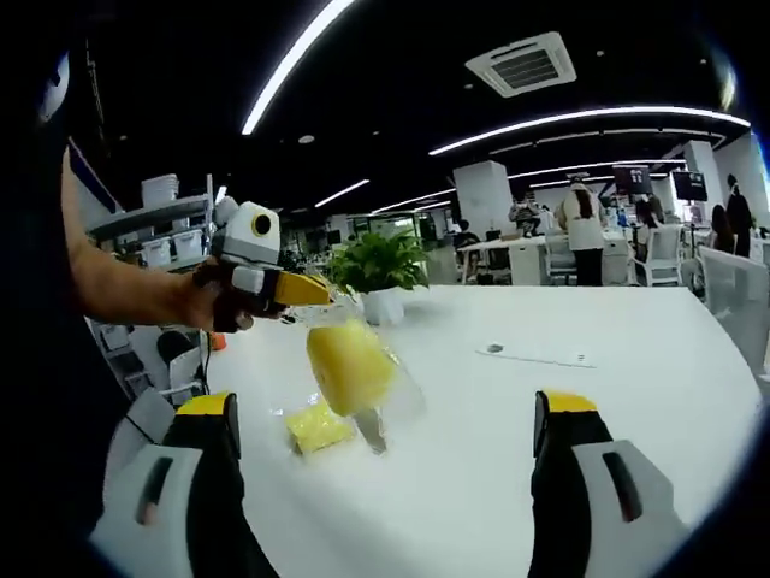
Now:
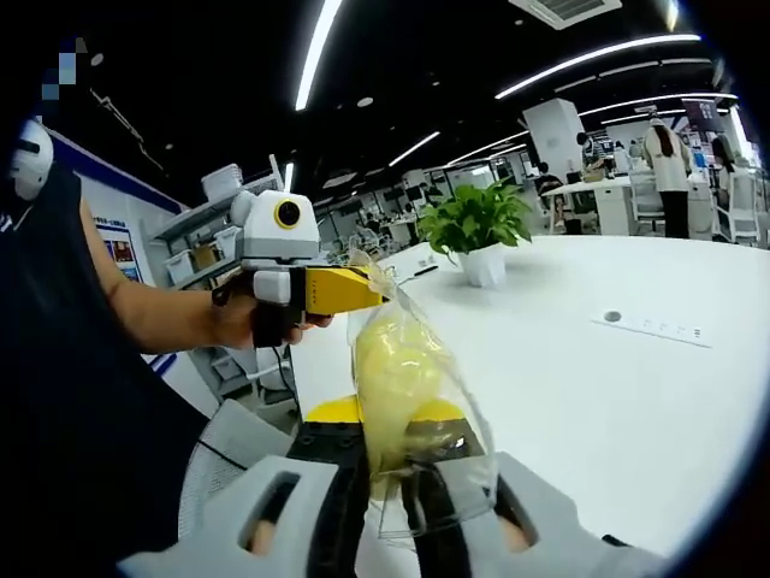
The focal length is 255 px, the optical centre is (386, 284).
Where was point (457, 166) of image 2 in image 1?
[381, 216]
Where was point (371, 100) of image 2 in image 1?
[312, 138]
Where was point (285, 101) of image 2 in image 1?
[235, 124]
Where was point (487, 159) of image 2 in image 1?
[411, 212]
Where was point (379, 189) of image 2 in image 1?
[302, 229]
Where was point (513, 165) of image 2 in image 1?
[435, 220]
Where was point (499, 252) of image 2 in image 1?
[397, 294]
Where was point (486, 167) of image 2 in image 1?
[409, 220]
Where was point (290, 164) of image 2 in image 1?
[223, 187]
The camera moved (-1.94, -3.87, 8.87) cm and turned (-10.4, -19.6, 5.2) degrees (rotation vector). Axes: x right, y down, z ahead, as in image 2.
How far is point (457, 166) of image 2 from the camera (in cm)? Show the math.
In image 1: (381, 216)
Lens distortion: too large to triangulate
Depth: about 512.2 cm
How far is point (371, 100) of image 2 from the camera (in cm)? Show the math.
In image 1: (312, 138)
Lens distortion: too large to triangulate
Depth: about 300.6 cm
